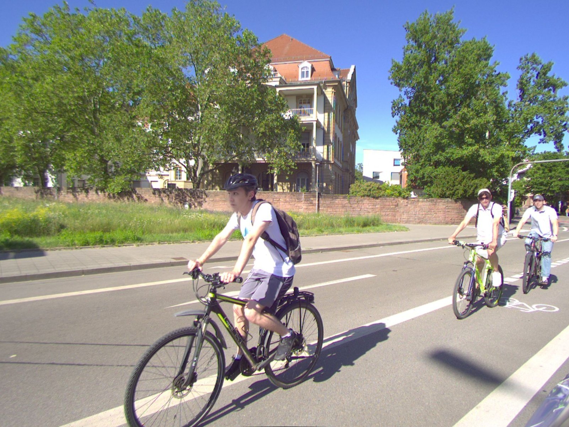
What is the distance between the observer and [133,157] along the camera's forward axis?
1119 inches

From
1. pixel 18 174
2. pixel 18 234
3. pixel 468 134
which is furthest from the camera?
pixel 18 174

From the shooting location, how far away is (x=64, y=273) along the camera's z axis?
7562mm

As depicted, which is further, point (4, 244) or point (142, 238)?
point (142, 238)

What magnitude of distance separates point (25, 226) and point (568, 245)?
21235 millimetres

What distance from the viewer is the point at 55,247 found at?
392 inches

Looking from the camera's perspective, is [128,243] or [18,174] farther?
[18,174]

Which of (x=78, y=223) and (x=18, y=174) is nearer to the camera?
(x=78, y=223)

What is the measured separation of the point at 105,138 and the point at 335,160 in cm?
2611

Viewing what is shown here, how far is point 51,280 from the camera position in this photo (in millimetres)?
7133

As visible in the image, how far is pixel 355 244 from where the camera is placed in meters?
13.9

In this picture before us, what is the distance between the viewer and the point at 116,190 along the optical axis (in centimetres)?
3223

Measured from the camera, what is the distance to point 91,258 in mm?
8889

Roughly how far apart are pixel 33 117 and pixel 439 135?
124 feet

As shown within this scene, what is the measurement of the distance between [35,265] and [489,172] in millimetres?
34299

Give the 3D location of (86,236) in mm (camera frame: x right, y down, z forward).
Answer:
(-5985, 655, 10748)

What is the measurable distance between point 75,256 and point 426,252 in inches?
430

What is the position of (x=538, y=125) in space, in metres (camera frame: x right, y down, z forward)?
(21.80, -7.24, 30.07)

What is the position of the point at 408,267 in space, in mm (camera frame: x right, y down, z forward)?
(3226, 1356, 9188)

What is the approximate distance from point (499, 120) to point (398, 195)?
14.4 metres

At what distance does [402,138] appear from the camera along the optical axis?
39.6 m

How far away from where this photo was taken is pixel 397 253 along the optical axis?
12285mm

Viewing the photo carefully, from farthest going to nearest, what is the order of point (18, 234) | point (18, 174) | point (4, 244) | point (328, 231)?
point (18, 174) → point (328, 231) → point (18, 234) → point (4, 244)
